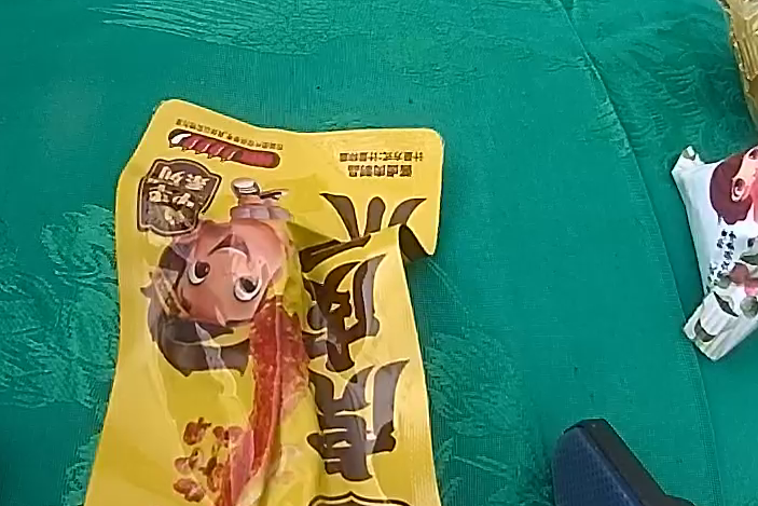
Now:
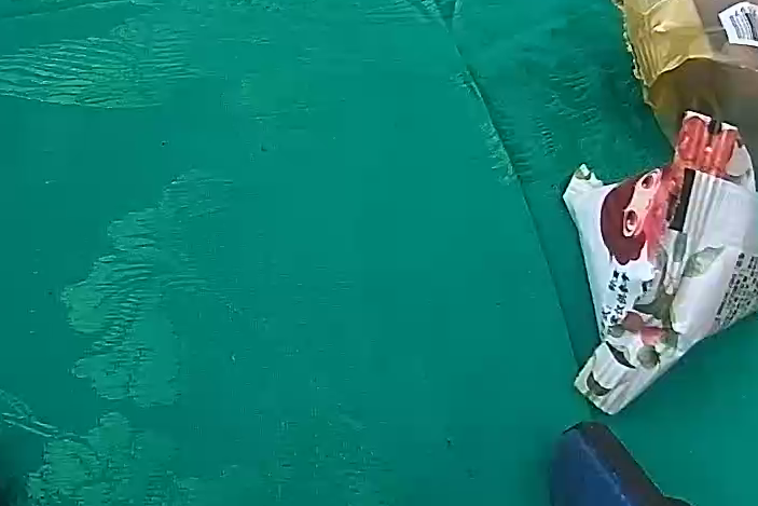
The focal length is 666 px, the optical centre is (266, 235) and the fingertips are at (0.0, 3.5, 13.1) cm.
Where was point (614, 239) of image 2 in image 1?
[722, 203]
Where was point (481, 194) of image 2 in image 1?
[598, 165]
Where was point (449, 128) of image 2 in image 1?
[572, 102]
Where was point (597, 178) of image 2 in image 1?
[700, 159]
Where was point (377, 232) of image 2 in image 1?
[513, 182]
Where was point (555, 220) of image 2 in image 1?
[664, 191]
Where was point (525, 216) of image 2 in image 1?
[639, 184]
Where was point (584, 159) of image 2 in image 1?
[689, 142]
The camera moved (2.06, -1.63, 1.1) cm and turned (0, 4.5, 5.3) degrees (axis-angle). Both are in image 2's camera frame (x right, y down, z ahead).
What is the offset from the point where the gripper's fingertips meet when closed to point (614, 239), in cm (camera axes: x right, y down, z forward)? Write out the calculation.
Same point in image 1: (722, 203)
Lens distortion: too large to triangulate
Depth: about 11.6 cm
Right of the camera: about 6.7 cm
Down from the camera: about 0.1 cm
From the fingertips = (right, down, depth) - fingertips = (6.7, 0.1, 11.6) - (0.0, 3.5, 13.1) = (6.7, -3.4, -1.5) cm
Between the fingers? no
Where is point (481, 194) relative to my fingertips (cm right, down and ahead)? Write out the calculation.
Same point in image 1: (598, 165)
Lens distortion: too large to triangulate
Depth: about 14.7 cm
Right of the camera: about 4.9 cm
Down from the camera: about -0.9 cm
From the fingertips = (right, down, depth) - fingertips = (4.9, -0.9, 14.7) - (0.0, 3.5, 13.1) = (4.9, -4.4, 1.6) cm
Between the fingers? no
